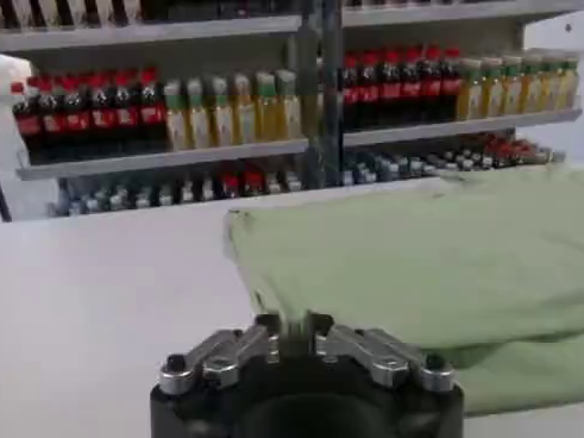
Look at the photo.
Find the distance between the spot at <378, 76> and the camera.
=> 129.5 centimetres.
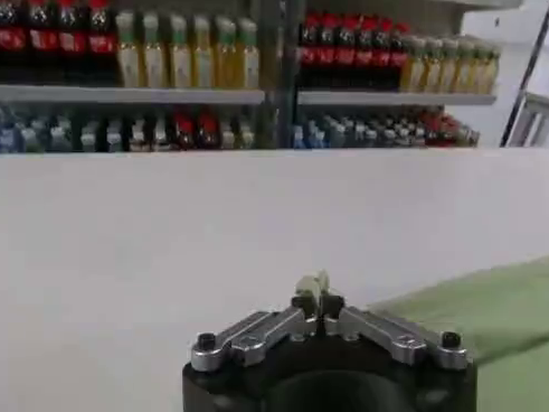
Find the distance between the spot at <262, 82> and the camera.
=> 122.3 centimetres.
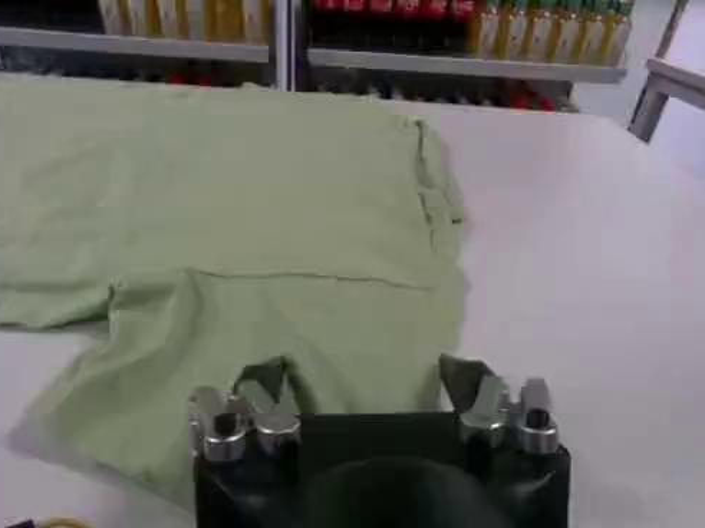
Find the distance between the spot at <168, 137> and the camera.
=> 43.8 centimetres.
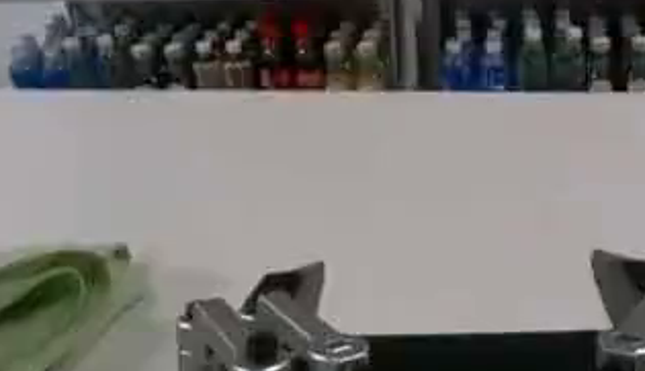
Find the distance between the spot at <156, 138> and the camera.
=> 64.3 centimetres.
